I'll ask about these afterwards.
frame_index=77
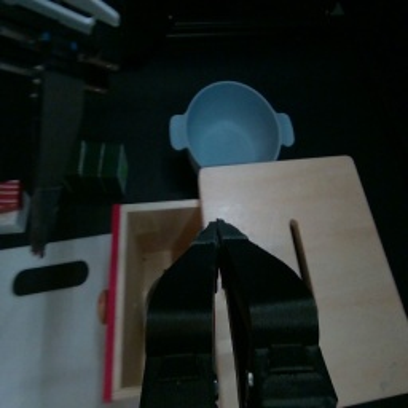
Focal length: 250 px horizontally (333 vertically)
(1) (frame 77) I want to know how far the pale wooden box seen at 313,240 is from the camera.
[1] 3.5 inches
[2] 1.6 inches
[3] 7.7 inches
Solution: [3] 7.7 inches
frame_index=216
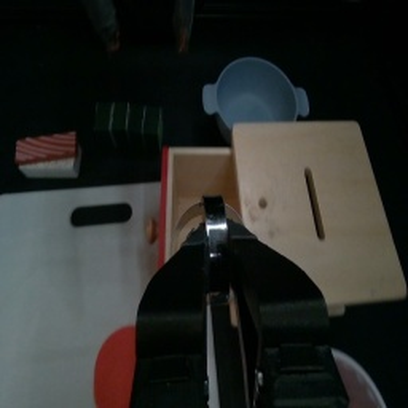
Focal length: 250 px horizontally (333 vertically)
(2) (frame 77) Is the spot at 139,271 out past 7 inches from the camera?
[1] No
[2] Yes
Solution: [2] Yes
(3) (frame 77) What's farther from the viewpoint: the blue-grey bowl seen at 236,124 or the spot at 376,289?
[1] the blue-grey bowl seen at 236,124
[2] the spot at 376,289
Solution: [1] the blue-grey bowl seen at 236,124
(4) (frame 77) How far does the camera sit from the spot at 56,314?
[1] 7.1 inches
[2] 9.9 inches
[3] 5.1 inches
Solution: [2] 9.9 inches
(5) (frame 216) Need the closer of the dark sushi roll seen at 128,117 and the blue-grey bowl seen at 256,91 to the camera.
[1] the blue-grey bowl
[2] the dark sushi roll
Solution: [2] the dark sushi roll
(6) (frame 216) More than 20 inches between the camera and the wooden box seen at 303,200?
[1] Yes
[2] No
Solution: [2] No
